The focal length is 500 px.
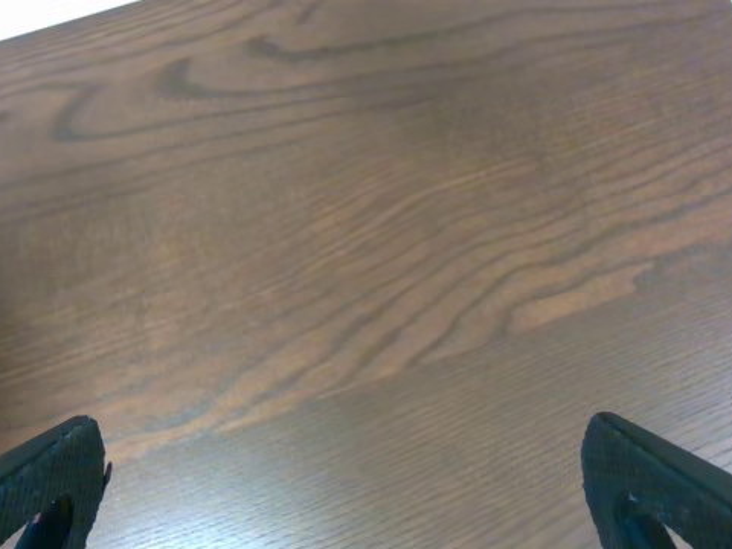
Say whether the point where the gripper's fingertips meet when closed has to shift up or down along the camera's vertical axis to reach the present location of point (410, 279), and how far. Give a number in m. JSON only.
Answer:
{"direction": "up", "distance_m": 0.030}

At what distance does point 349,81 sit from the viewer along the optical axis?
38.9 centimetres

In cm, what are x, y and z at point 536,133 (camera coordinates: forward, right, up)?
(39.1, 13.1, 10.9)

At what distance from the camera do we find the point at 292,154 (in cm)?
37.7

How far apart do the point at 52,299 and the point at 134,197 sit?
9.6cm

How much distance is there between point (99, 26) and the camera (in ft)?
1.265

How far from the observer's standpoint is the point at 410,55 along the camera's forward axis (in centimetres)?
39.6

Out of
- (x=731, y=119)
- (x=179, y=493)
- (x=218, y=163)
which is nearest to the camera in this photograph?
(x=179, y=493)

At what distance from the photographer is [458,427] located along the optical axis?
35.1cm

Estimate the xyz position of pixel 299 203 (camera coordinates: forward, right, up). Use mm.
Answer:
(371, -50, 53)

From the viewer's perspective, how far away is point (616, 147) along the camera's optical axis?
1.289 ft

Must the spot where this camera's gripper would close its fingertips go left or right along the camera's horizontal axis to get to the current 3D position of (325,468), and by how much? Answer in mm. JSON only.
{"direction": "left", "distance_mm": 22}

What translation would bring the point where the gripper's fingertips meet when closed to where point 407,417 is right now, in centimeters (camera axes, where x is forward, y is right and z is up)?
(25.6, 3.5, -6.6)

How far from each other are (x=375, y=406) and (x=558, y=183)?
21.7 centimetres

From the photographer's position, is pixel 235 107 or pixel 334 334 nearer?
pixel 334 334

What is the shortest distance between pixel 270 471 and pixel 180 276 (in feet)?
0.503

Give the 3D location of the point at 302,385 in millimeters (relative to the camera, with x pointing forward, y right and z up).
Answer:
(349, -45, -78)

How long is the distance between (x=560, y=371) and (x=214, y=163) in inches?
11.73

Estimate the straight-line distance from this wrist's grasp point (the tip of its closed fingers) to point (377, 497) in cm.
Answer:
27.3

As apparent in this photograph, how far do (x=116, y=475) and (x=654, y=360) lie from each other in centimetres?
39.0

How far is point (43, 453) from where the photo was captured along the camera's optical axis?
0.253 feet

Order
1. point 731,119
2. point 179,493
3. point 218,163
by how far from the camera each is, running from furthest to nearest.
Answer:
point 731,119
point 218,163
point 179,493

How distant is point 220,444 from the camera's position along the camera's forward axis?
0.339 meters

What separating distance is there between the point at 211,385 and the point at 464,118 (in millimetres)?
277

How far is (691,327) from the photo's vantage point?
1.223 feet

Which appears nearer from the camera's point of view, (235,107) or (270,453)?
(270,453)

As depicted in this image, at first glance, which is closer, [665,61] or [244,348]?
[244,348]
